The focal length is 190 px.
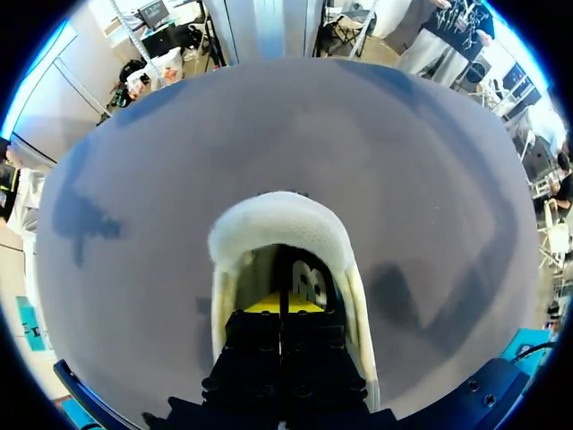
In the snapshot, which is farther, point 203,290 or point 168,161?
point 168,161

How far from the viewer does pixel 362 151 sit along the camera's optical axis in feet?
0.610

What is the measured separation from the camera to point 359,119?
0.644 ft

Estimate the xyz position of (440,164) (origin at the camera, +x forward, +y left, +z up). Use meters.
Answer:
(0.184, -0.211, 0.075)

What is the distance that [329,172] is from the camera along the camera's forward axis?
7.10 inches

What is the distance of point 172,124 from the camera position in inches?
7.96

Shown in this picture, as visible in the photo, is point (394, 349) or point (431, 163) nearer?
point (394, 349)

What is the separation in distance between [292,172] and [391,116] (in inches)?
6.61

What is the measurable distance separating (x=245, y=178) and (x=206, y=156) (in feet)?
0.186

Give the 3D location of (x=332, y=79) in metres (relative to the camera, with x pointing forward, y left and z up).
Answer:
(0.214, -0.069, 0.204)

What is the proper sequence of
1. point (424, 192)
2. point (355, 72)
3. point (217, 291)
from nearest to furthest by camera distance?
point (217, 291), point (424, 192), point (355, 72)

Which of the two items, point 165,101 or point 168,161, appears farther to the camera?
point 165,101

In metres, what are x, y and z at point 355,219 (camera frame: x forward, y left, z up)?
(0.170, -0.067, 0.000)

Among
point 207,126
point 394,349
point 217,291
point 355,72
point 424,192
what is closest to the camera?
point 217,291

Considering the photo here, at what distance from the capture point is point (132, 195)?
18.1 cm

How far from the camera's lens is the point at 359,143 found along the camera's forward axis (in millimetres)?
188

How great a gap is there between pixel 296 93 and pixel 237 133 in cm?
9.7

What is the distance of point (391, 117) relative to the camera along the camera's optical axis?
0.651ft

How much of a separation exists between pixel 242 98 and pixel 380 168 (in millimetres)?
192

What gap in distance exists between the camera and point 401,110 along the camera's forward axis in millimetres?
203

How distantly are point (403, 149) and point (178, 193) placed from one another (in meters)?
0.265

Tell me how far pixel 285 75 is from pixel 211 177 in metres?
0.185

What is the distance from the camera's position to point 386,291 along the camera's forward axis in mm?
153
